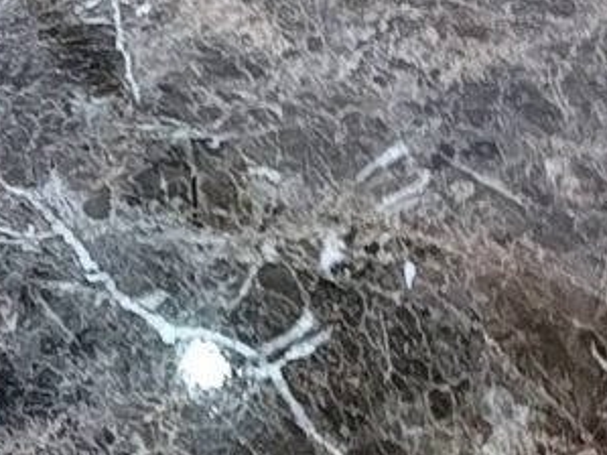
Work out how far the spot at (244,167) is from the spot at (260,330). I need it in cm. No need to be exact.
7 centimeters

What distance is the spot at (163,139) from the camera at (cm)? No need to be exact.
31 centimeters

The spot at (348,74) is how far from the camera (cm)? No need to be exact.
29 centimeters

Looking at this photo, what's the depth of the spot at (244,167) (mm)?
286 millimeters

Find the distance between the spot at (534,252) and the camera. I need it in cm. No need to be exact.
23 centimeters

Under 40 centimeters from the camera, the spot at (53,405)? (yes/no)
yes

